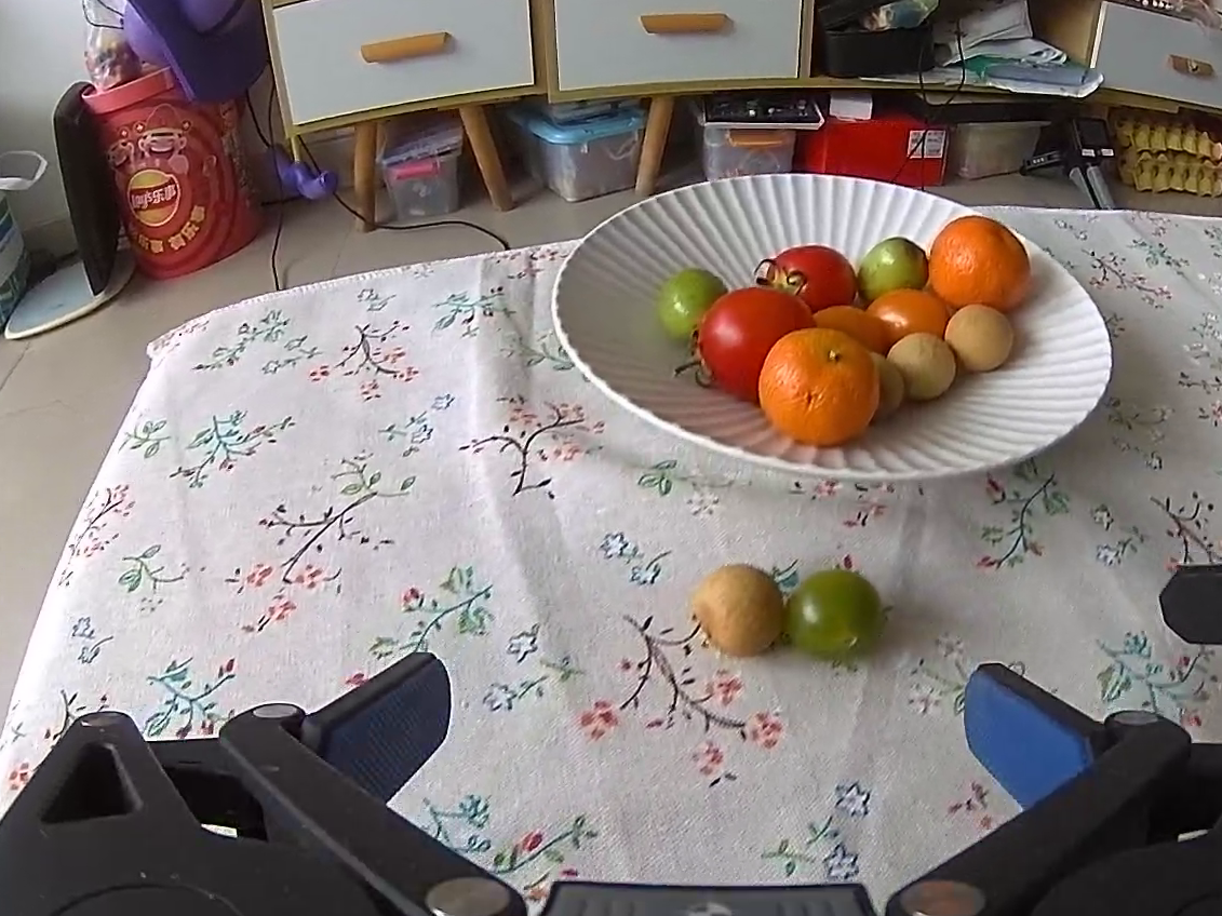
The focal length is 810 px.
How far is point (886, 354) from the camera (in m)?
0.284
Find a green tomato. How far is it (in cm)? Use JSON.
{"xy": [835, 614], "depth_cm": 21.1}
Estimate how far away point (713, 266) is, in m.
0.333
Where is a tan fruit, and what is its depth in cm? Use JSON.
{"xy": [738, 608], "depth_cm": 21.2}
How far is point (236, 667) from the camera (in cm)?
21.2
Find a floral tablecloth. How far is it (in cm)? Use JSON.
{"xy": [354, 498], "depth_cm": 26.5}
